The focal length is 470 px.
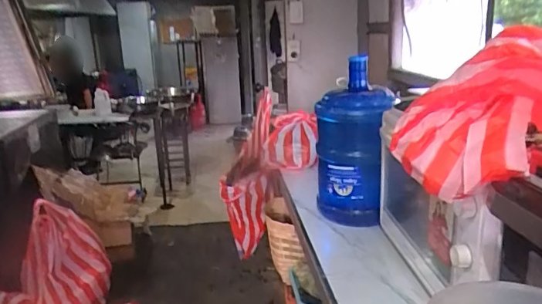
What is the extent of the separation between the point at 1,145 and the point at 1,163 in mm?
94

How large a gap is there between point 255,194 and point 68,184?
136.7 cm

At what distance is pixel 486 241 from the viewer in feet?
2.547

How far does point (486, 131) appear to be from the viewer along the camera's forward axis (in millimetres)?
785

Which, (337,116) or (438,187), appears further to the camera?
(337,116)

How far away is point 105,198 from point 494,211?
2.426m

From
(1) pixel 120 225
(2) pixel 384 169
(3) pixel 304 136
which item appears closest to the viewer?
(2) pixel 384 169

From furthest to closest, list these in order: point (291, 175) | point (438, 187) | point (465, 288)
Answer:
point (291, 175) > point (438, 187) > point (465, 288)

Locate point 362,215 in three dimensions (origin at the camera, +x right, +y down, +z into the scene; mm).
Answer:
(273, 190, 1413)

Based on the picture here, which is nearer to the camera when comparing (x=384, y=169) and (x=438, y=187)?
(x=438, y=187)

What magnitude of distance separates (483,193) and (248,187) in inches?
47.76

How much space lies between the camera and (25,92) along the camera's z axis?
256.5 centimetres

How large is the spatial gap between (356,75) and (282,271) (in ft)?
3.357

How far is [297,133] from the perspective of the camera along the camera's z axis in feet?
6.242

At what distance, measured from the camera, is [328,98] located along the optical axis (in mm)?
1353

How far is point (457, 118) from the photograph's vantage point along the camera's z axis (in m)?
0.896

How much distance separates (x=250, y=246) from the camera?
2.046m

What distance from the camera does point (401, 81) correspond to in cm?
239.0

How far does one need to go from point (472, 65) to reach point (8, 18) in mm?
2347

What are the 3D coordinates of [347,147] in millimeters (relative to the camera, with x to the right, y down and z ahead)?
(220, -12, 1356)

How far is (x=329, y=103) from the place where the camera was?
1355mm

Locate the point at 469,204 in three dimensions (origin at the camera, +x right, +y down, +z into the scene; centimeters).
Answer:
(33.1, 8.7, 78.8)

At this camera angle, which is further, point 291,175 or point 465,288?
point 291,175
